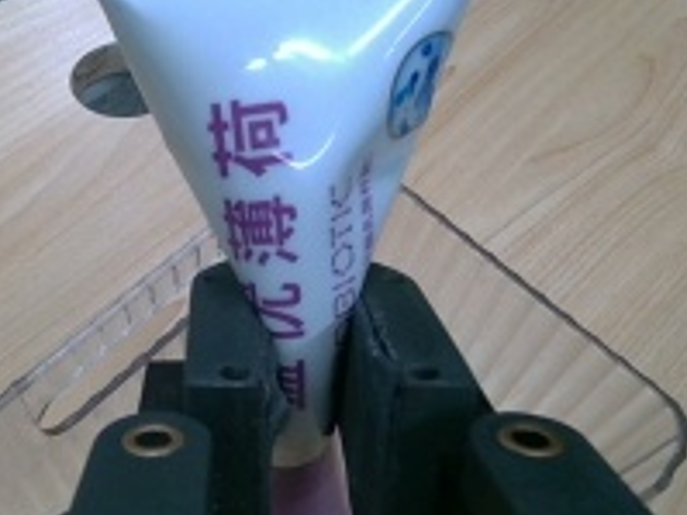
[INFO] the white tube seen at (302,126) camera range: 7.9cm
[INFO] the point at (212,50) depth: 7.6cm
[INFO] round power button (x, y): no round power button in view
